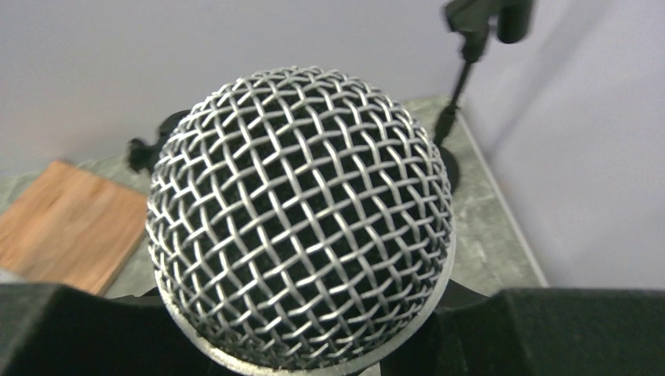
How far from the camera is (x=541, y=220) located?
49.6cm

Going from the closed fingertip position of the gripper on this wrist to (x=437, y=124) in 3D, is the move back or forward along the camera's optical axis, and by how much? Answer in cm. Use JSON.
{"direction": "forward", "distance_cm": 29.1}

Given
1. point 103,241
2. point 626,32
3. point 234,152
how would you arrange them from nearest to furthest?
1. point 234,152
2. point 626,32
3. point 103,241

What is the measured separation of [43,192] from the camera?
21.03 inches

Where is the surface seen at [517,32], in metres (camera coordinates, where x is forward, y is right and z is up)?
(0.335, 0.177, 0.153)

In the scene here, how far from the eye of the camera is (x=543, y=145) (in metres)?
0.460

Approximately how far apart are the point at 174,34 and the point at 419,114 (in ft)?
1.326

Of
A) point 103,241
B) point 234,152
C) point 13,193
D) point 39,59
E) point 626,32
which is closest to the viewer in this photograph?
point 234,152

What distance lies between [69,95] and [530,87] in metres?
0.642

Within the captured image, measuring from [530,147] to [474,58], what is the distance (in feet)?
0.713

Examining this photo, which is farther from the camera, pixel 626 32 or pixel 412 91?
pixel 412 91

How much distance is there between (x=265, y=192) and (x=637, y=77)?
40.7cm

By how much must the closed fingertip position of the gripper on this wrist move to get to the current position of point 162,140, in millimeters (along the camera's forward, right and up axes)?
(218, -185, 68)

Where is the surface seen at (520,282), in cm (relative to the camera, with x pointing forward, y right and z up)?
(46.7, 25.1, -13.3)

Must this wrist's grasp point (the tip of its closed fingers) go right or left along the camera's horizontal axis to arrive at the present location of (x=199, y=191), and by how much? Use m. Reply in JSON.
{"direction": "left", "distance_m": 0.020}

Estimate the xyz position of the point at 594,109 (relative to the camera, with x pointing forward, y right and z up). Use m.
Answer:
(0.371, 0.282, 0.085)

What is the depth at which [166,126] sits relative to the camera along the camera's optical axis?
1.220ft

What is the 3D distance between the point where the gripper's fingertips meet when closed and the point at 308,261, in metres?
0.090

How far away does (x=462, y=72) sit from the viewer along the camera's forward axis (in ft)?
1.193

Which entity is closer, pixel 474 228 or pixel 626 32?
pixel 626 32

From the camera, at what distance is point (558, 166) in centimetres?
44.2

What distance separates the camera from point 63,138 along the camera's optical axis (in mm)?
532

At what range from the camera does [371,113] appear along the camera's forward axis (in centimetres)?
7.3

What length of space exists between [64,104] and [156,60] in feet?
0.519

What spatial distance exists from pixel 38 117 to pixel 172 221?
599 mm

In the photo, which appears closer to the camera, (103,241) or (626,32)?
(626,32)

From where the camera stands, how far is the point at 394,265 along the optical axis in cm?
6.3
